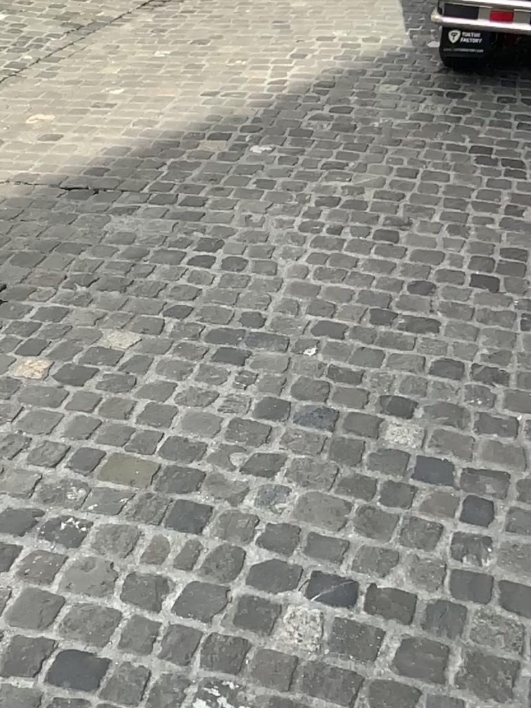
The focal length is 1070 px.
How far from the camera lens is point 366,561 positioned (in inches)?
83.9

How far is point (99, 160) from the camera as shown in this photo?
407 centimetres

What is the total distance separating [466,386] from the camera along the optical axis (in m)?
2.69

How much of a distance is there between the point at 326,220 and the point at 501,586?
174 centimetres

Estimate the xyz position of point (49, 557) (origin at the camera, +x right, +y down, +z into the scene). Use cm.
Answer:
(-43, 41, 213)

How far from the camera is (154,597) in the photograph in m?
2.03

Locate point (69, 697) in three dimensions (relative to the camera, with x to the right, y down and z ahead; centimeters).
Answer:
(-34, 59, 182)

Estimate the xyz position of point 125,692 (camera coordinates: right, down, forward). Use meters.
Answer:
(-0.24, 0.58, 1.83)

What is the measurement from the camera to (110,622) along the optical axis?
1.97m

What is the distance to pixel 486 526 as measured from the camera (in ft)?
7.33

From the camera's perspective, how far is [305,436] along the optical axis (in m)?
2.48

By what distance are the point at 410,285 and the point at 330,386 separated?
0.62 metres

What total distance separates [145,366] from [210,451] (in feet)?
1.37

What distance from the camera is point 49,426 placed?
2.52 metres

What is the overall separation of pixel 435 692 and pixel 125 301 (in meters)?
1.59

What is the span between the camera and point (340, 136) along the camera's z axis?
14.0ft
